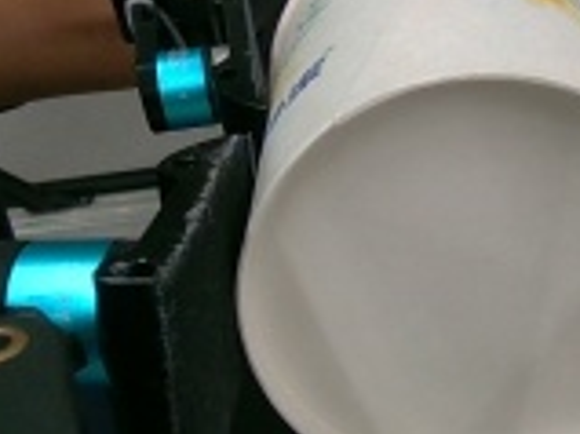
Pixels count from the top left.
Prompt: Give the depth of the cup located at (472,311) relative to the camera. Tell me briefly.
Response: Looks like 3.3 in.

Prompt: Give the depth of the surface at (162,27) relative to the camera. Tell me briefly.
Response: Looks like 6.4 in.

Prompt: Give the depth of the surface at (439,297) relative to the camera. Tell me briefly.
Response: Looks like 3.3 in.

